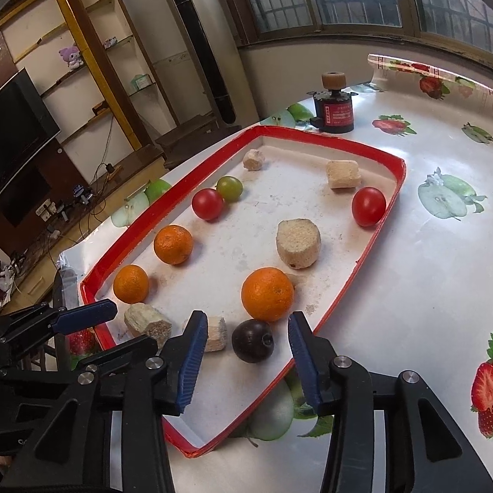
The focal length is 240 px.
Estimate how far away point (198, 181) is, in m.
0.270
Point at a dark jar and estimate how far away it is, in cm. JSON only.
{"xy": [334, 112], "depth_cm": 27.5}
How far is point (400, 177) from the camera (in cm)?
19.0
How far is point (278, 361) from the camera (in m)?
0.145
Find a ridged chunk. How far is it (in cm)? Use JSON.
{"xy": [147, 322], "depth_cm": 15.8}
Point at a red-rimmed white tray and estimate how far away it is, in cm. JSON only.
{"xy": [364, 256], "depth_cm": 14.4}
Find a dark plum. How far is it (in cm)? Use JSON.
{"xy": [252, 341], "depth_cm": 13.5}
